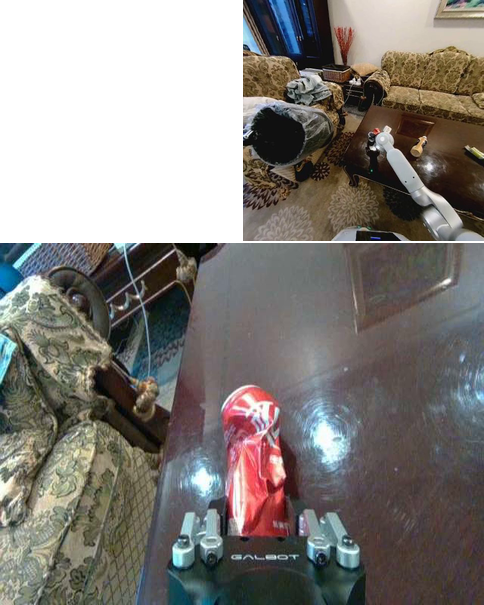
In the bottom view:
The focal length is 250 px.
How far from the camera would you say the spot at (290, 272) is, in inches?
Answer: Roughly 17.1 in.
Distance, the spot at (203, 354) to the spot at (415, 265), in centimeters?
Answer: Roughly 32.2 cm.
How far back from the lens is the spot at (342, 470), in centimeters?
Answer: Roughly 23.6 cm.
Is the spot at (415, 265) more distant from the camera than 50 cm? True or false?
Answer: False.
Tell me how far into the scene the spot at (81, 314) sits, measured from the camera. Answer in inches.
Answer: Roughly 28.9 in.
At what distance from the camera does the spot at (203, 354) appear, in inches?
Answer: Roughly 17.3 in.
